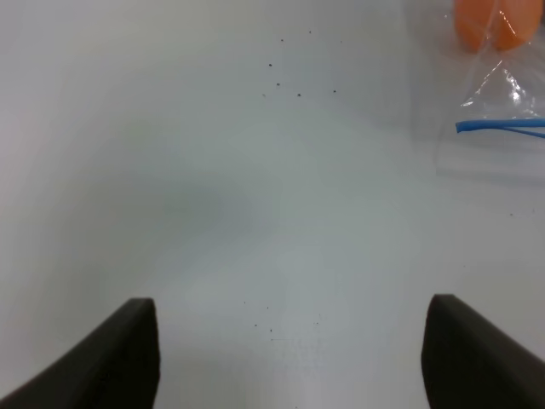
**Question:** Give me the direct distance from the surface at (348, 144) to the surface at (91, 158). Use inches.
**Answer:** 8.5 in.

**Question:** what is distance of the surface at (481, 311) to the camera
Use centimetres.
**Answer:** 37.6 cm.

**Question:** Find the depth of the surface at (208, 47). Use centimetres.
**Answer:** 50.0 cm.

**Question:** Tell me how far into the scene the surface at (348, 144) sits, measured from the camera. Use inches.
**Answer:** 17.6 in.

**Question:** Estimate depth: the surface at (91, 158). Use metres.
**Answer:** 0.430 m.

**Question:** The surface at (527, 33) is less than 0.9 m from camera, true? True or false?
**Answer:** True.

